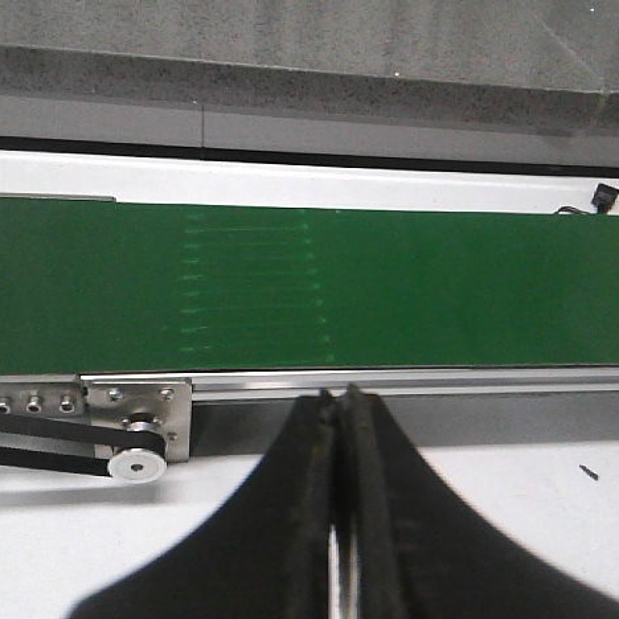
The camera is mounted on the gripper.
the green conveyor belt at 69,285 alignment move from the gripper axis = left by 14.7 centimetres and down by 5.4 centimetres
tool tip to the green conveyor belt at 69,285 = 29.6 centimetres
